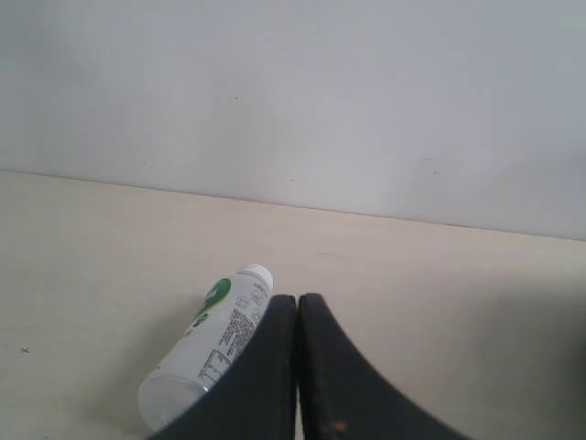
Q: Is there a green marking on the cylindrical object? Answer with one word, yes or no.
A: Yes
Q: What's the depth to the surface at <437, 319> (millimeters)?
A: 486mm.
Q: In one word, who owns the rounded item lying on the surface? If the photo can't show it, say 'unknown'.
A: Unknown
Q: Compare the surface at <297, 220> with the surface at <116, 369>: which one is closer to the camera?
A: The surface at <116, 369>.
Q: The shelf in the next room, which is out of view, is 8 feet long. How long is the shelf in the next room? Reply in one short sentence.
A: The shelf in the next room is 8 feet long.
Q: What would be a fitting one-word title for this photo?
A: Tabletop
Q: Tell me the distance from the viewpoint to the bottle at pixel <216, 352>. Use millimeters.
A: 324mm.
